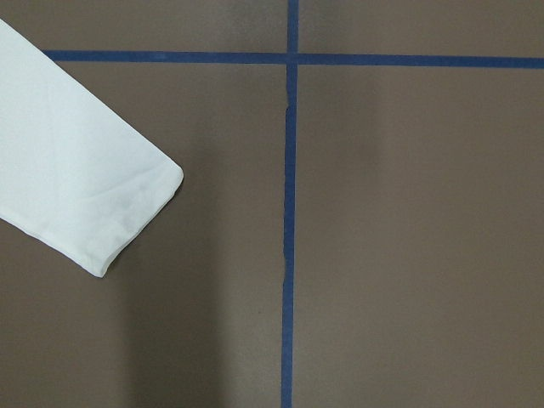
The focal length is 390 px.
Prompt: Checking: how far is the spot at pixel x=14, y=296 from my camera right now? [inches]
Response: around 14.0 in

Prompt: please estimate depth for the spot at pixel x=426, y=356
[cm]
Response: around 35.6 cm

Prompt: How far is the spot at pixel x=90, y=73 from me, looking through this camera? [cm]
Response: around 35.6 cm

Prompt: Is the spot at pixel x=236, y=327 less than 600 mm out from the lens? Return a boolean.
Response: true

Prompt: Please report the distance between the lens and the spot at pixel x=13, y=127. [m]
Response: around 0.355 m

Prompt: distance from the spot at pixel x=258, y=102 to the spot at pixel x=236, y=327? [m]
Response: around 0.205 m

